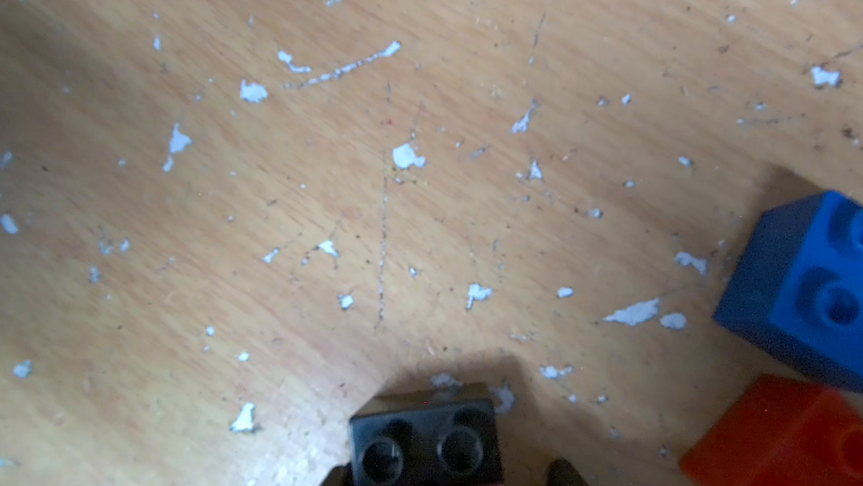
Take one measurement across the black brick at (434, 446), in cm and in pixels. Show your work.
True span ≈ 3.0 cm
Edge pixels: (351, 459), (496, 438)
Apparent span = √((496 - 351)² + (459 - 438)²) = 147 px
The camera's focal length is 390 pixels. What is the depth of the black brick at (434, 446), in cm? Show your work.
Depth = focal length · true span / apparent span = 390 · 3.0 / 147 = 8.0 cm
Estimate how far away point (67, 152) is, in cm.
11.4
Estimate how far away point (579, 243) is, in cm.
10.4
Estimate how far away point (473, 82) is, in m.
0.11
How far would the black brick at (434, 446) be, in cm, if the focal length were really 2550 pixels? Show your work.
Depth = focal length · true span / apparent span = 2550 · 3.0 / 147 = 52.0 cm
